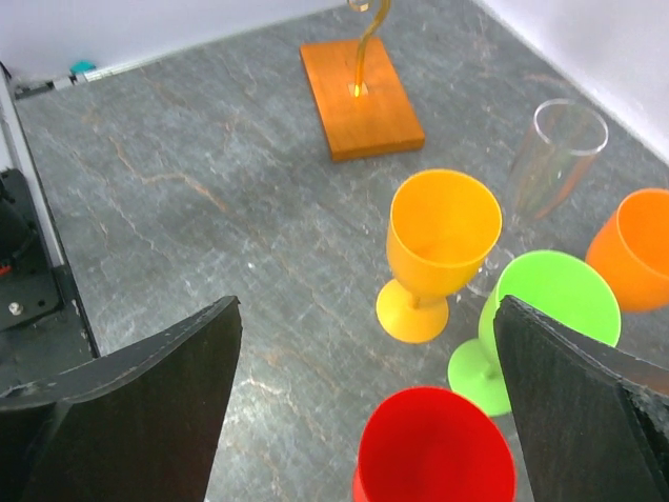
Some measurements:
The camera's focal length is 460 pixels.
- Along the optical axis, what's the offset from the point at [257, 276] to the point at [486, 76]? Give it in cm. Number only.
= 17.4
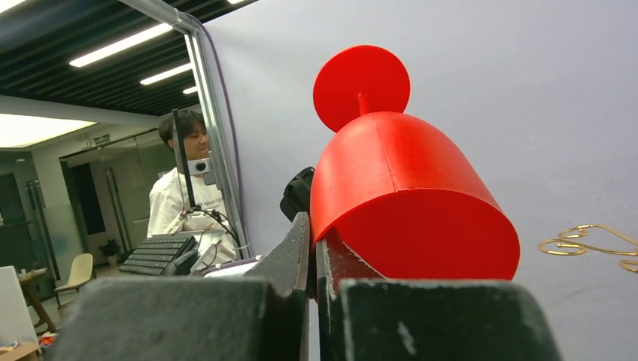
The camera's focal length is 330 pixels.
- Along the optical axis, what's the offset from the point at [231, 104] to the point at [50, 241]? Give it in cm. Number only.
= 396.9
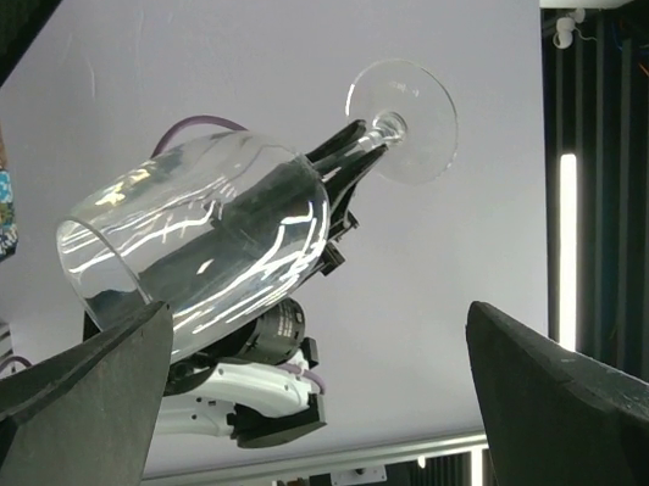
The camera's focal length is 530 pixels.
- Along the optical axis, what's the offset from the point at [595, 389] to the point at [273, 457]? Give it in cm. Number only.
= 85.2
